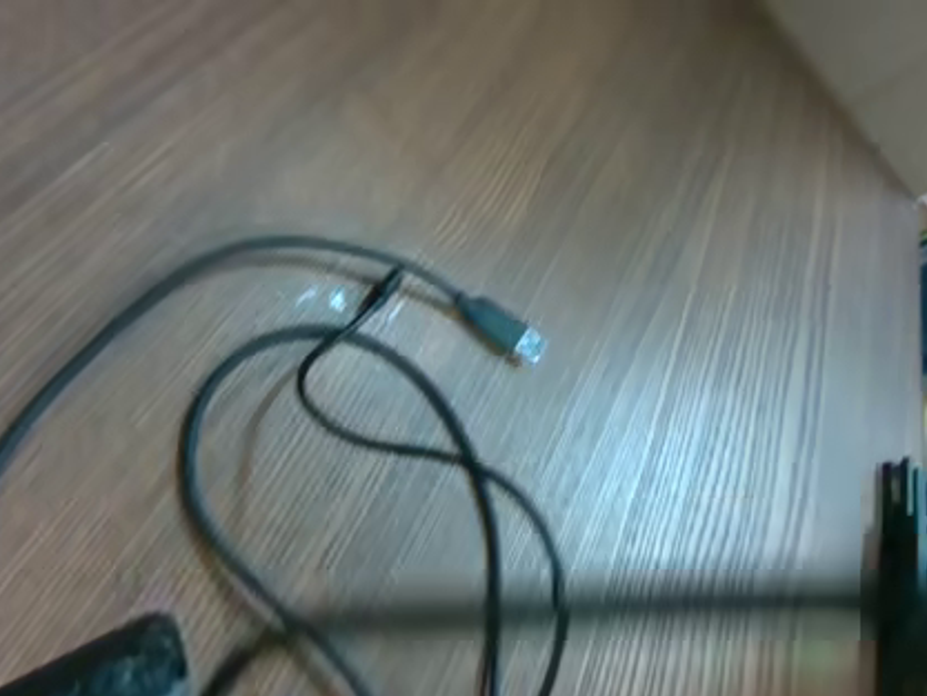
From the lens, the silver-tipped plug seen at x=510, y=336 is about 334 mm away.
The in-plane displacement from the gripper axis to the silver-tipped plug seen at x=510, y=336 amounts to 15 mm to the left and 48 mm down.
